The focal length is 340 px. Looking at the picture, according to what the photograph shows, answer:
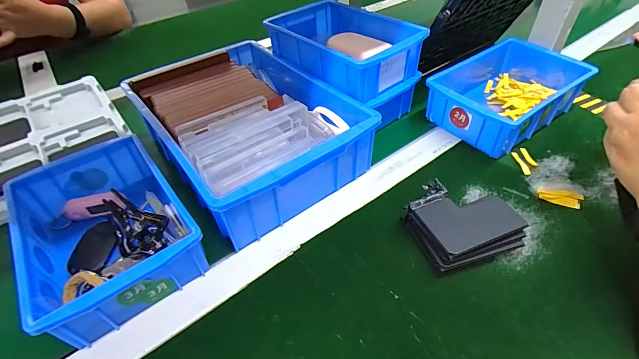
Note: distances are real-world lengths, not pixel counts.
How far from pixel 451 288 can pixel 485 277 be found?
0.04 metres

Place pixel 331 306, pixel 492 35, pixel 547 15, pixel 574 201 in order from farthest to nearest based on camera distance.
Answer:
pixel 492 35
pixel 547 15
pixel 574 201
pixel 331 306

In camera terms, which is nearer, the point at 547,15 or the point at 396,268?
the point at 396,268

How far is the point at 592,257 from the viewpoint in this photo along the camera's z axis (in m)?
0.33

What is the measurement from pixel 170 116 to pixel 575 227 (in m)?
0.46

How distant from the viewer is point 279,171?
312 mm

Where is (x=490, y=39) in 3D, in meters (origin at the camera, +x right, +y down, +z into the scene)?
(0.311, -0.255, 0.615)

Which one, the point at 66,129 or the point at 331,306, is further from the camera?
the point at 66,129

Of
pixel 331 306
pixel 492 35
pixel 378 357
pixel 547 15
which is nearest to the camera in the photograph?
pixel 378 357

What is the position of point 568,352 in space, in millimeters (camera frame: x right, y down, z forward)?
(197, 137, 266)

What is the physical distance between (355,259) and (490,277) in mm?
126

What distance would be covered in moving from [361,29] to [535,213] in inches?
13.55

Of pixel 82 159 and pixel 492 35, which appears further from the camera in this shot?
pixel 492 35

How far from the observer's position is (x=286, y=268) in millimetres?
335

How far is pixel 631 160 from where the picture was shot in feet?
0.91

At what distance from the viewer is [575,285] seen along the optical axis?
11.95 inches

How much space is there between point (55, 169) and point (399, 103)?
0.42 m

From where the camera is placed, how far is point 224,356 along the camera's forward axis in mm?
282

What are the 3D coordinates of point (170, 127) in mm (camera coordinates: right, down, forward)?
(-165, -57, 379)

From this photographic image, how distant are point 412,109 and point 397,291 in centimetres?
30.2

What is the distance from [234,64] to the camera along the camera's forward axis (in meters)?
0.49

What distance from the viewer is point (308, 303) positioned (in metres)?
0.31

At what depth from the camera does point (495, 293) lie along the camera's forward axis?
0.30 meters
